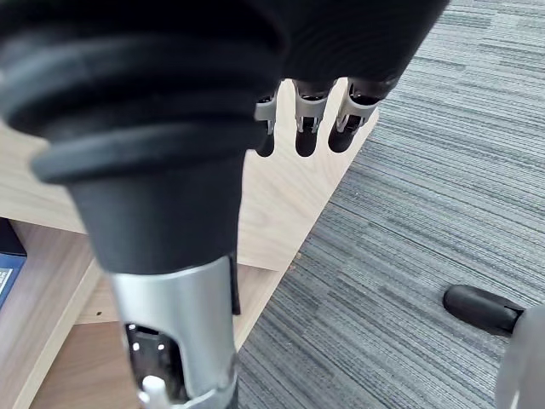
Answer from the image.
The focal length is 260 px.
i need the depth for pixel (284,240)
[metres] 0.544
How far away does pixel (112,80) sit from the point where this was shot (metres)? 0.040
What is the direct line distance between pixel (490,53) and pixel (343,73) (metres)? 0.754
